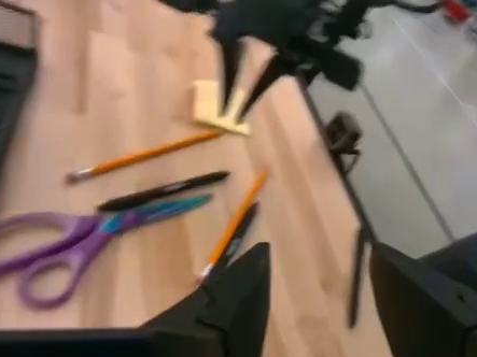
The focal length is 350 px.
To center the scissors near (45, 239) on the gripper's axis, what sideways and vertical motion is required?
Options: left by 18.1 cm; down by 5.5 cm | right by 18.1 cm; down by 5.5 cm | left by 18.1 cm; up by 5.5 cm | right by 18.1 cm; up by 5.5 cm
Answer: left by 18.1 cm; down by 5.5 cm
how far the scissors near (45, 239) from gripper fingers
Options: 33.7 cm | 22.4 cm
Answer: 22.4 cm
